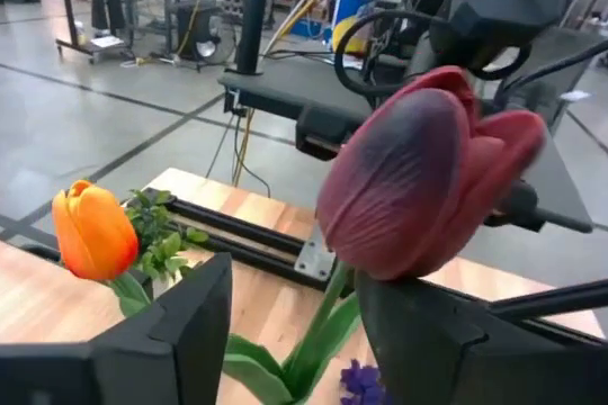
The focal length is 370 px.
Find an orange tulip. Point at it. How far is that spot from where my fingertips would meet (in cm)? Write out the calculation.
Where the fingertips would meet: at (295, 269), depth ≈ 11.0 cm
Orange tulip: at (92, 230), depth ≈ 15.3 cm
Forward = object depth - fingertip depth = 15.3 - 11.0 = 4.3 cm
Right of the fingertips ≈ -8.1 cm
Down from the fingertips ≈ -0.9 cm
Straight-line distance = sqrt(forward^2 + right^2 + down^2) = sqrt(4.3^2 + (-8.1)^2 + (-0.9)^2) = 9.2 cm
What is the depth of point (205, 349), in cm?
7.4
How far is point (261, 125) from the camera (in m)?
2.939
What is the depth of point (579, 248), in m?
2.131
